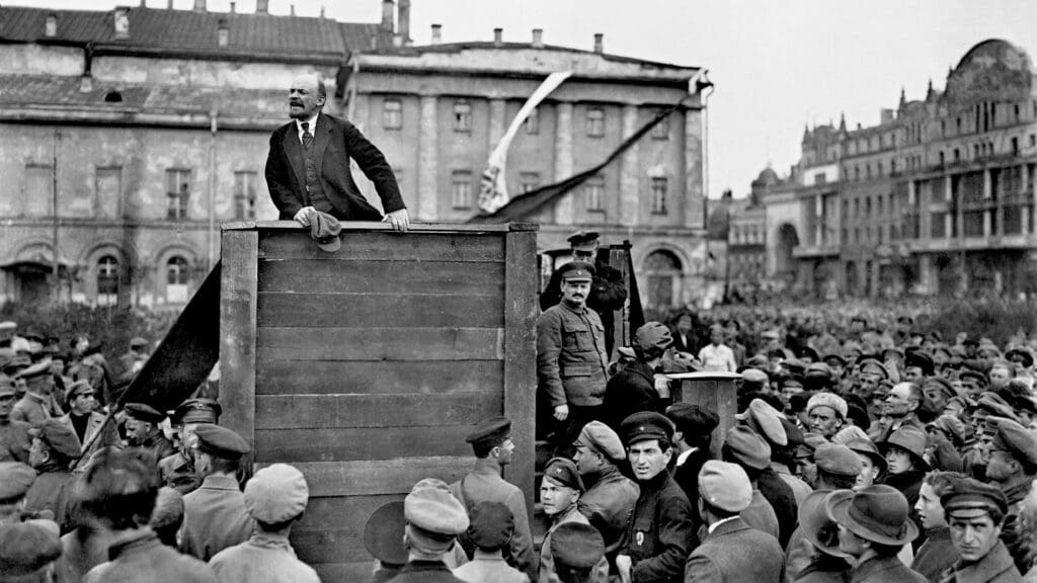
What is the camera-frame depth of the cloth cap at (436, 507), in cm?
449.2
